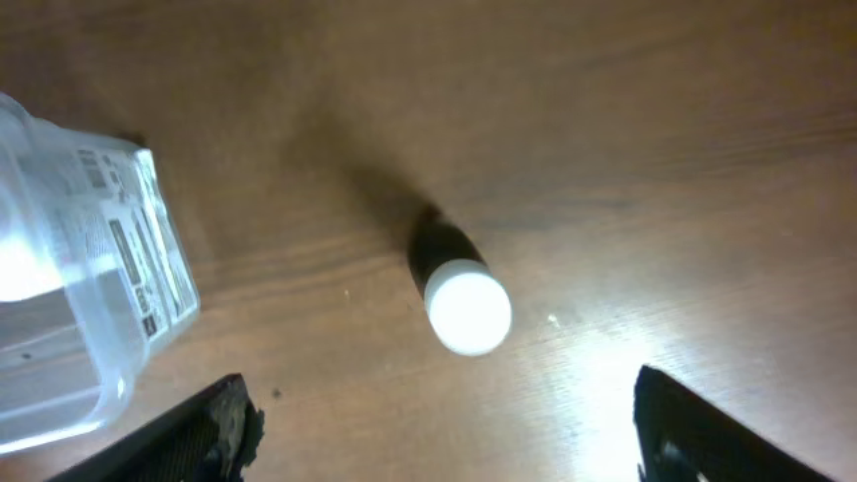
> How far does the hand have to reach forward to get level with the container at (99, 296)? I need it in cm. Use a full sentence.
In the pointing direction, the distance still to close between the jaws and the container at (99, 296) is 7.3 cm.
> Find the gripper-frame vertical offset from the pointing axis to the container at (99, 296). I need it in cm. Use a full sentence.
The gripper's vertical error to the container at (99, 296), expressed in its own frame, is 2.0 cm down.
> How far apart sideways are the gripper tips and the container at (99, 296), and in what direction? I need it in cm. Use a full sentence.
Centering the tool tip on the container at (99, 296) calls for a sideways translation of 12.9 cm left.
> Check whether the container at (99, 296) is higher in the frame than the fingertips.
Yes.
